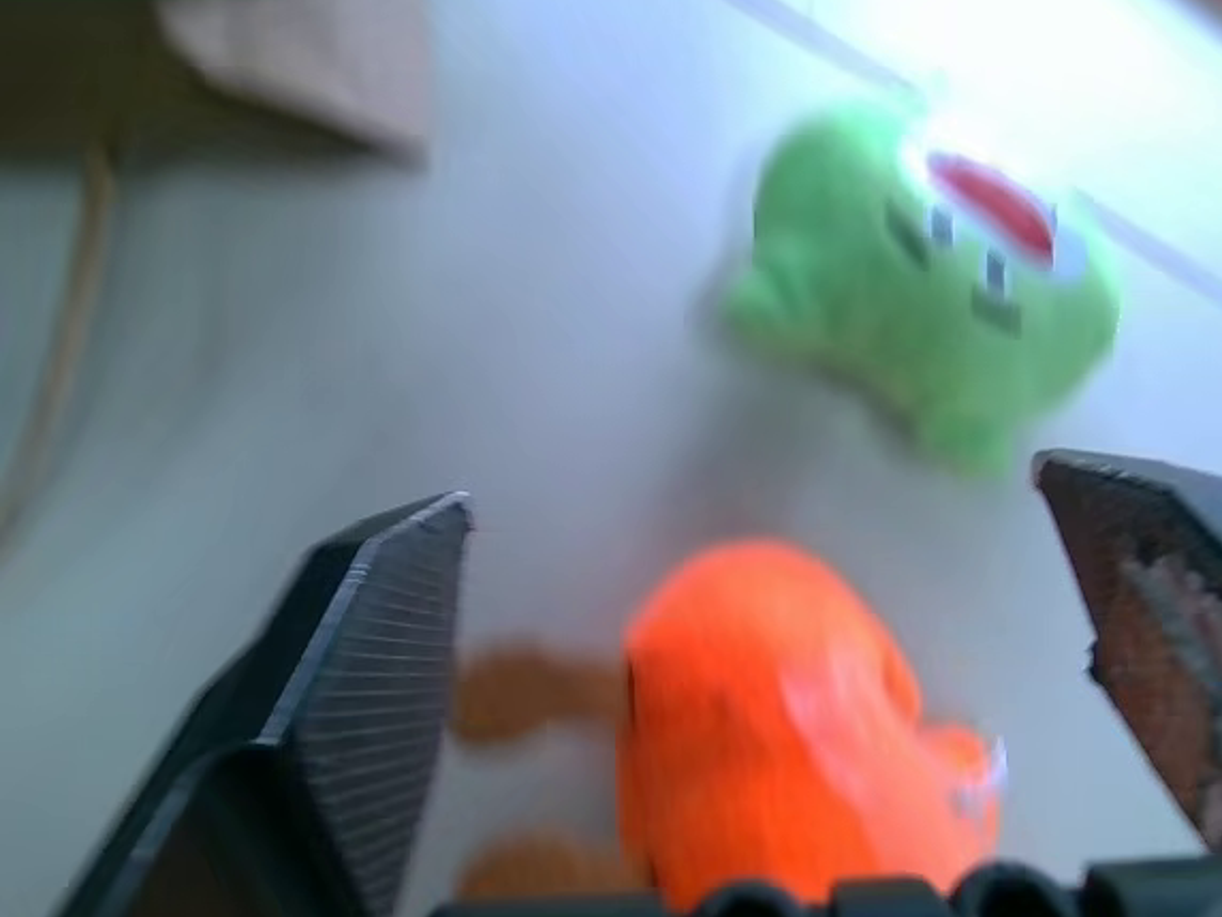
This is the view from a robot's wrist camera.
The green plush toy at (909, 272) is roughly 6.6 cm across.
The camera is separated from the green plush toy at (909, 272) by 19.6 cm.
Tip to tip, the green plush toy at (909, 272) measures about 9.4 cm.
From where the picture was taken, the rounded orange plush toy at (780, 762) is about 13.4 cm away.
